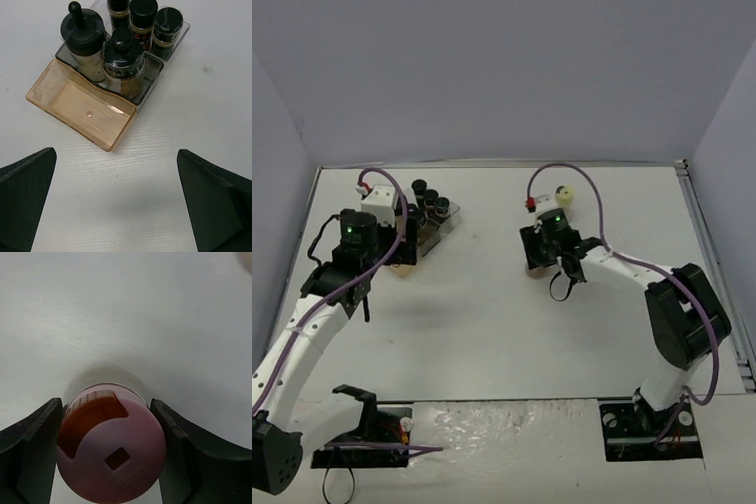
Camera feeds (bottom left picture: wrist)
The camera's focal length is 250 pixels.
measured fingertip distance to the pink-capped jar at 113,455 - 0.047 m
